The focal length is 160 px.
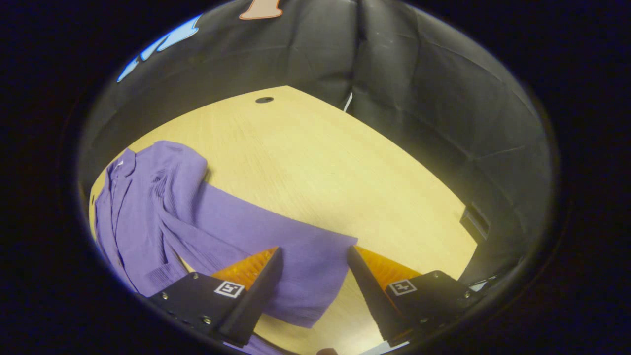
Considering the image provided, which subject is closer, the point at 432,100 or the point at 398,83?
the point at 432,100

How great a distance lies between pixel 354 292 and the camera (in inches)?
4.83

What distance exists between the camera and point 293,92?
1.445ft

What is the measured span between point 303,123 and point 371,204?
9.02 inches

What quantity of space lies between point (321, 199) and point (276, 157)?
4.05 inches

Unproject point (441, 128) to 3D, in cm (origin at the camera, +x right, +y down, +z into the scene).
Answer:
(40.2, -19.2, 36.3)

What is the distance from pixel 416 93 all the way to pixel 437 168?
297 millimetres

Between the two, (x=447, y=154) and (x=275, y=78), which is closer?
(x=447, y=154)

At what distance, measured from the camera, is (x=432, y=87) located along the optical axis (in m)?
0.303

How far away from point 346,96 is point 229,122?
0.488 metres

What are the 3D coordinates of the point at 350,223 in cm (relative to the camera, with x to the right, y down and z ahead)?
(3.9, 5.5, 17.7)

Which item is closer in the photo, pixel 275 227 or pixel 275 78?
pixel 275 227

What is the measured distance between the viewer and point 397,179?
0.232 metres

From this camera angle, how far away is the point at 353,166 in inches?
9.42

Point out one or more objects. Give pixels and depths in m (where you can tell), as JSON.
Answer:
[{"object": "wooden table", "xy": [335, 167], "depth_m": 0.233}, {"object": "purple long-sleeved shirt", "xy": [148, 217]}]

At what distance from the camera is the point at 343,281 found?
0.131m

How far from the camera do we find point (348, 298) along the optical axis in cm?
11.8

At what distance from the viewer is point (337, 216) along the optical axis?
181 mm
